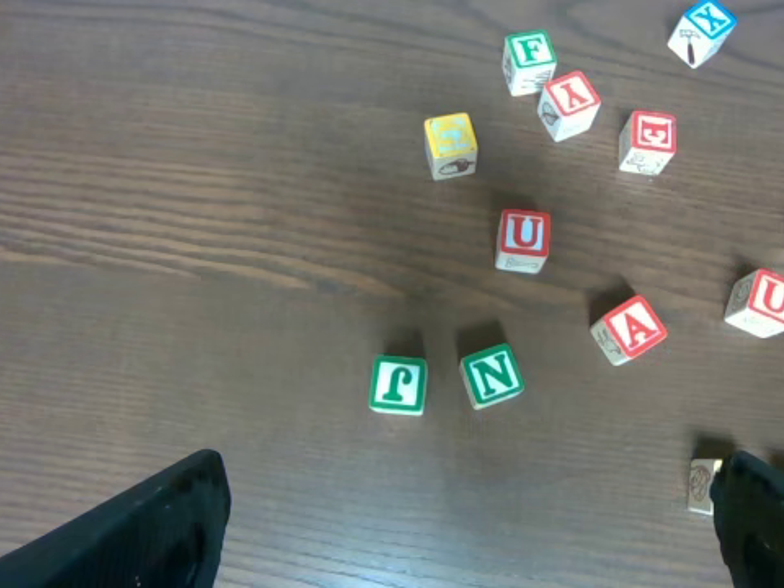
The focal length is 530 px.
1. If the green-lettered cube located at (394, 397) were spun around to face directly away from the red-faced cube located at (628, 332), which side of the picture would it be facing, right or left?
Left.
2. Picture this frame reflected across its horizontal center line. On which side of the green-lettered cube located at (394, 397), right or left, does the red-faced cube located at (628, 332) land?
Right.
